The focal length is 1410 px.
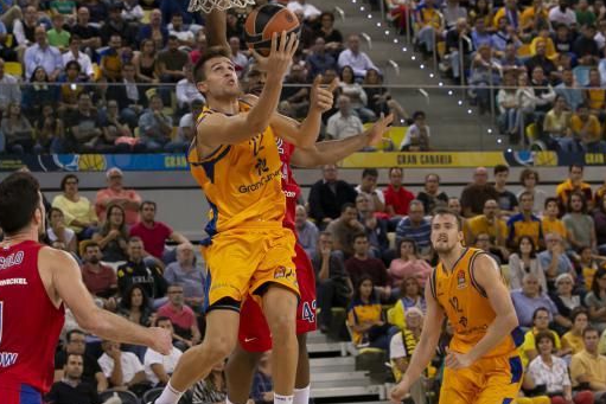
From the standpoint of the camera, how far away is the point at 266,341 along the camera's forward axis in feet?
26.7

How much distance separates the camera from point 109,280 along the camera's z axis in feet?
51.0

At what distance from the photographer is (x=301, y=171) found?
21154 mm

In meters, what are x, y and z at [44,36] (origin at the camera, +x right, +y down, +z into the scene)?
(-3.49, -2.25, 19.00)

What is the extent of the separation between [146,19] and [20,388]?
1540 cm

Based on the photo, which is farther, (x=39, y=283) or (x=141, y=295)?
(x=141, y=295)

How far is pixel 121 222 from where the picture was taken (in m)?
16.3

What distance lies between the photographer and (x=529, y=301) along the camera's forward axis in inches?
675

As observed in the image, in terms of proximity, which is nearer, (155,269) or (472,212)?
(155,269)

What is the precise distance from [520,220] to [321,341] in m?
3.25

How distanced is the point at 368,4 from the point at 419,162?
5.10 metres

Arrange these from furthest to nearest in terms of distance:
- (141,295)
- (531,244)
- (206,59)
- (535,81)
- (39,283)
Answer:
(535,81), (531,244), (141,295), (206,59), (39,283)

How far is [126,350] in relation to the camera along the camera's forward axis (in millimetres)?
14884

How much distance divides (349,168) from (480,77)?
103 inches

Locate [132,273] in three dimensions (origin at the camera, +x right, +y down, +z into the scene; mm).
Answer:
(-1886, 786, 15568)

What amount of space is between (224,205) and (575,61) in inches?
671

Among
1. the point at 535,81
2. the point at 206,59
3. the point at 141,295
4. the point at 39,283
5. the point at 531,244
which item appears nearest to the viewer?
the point at 39,283

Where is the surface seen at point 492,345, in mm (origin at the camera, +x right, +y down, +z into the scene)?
(1216, 920, 9127)

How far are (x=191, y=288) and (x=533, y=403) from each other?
13.5 feet

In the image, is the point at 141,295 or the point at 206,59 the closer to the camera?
the point at 206,59

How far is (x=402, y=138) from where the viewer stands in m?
20.0

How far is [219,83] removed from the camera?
7.96 meters

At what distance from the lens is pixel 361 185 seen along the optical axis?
61.6 ft
